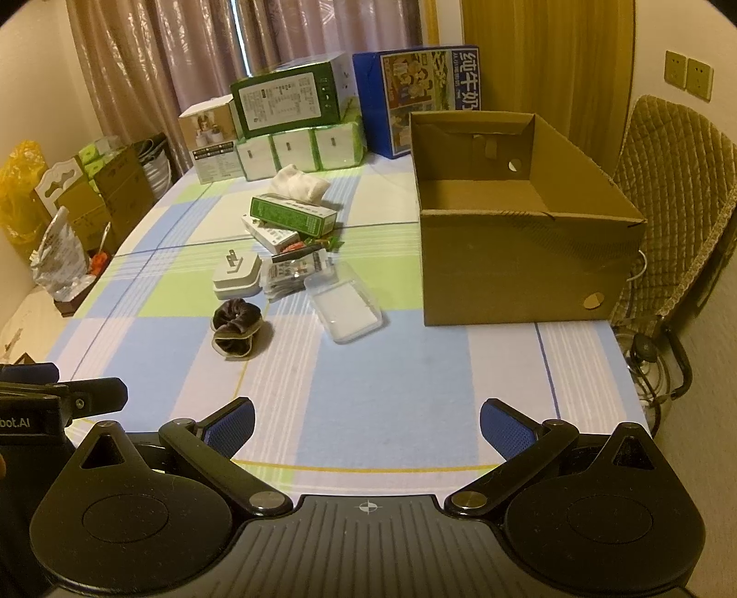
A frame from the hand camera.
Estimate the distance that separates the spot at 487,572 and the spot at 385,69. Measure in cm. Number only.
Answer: 67.6
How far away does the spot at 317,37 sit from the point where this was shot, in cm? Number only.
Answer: 114.9
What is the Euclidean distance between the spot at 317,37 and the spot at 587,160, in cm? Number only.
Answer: 143.4
